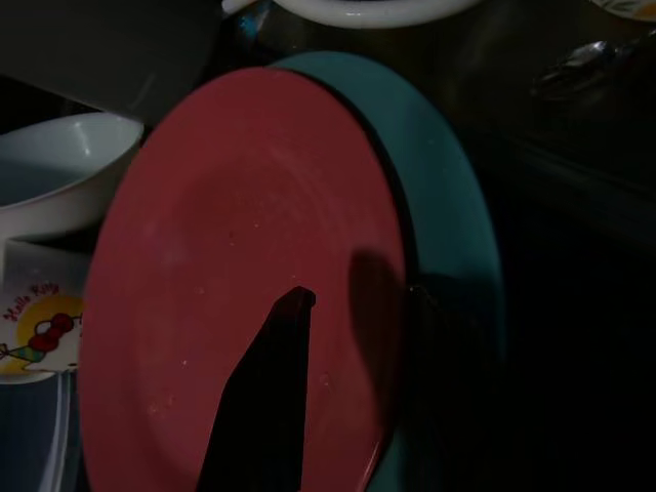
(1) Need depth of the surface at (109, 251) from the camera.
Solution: It's roughly 226 millimeters from the lens.
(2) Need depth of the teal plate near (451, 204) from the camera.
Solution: It's roughly 102 millimeters from the lens.
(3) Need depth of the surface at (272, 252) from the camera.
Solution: It's roughly 161 millimeters from the lens.
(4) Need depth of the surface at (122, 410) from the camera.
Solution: It's roughly 201 millimeters from the lens.
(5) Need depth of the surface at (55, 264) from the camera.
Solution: It's roughly 258 millimeters from the lens.
